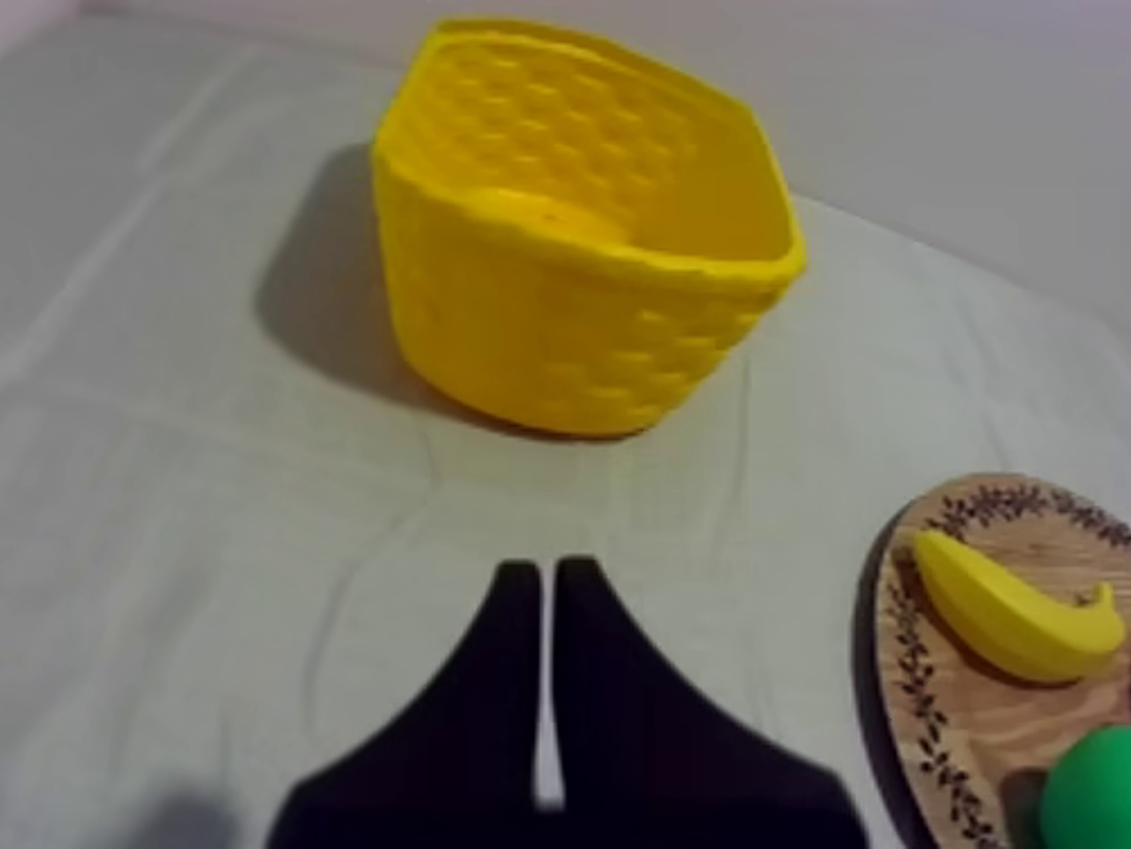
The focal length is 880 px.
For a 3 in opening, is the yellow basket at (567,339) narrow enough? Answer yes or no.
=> No
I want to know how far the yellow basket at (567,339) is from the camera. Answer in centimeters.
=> ~34.7 cm
